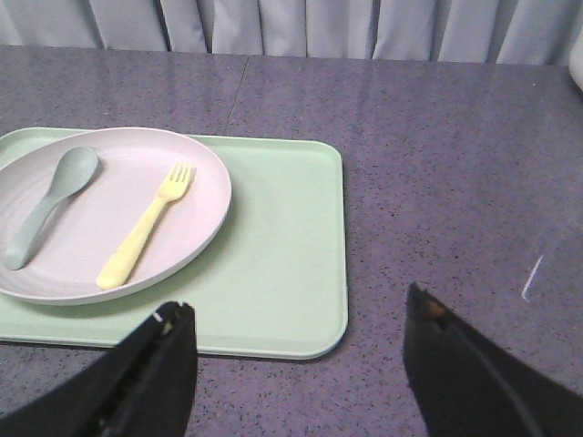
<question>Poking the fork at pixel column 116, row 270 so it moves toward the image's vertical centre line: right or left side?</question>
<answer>Left</answer>
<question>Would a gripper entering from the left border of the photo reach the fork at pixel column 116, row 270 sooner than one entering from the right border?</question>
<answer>Yes</answer>
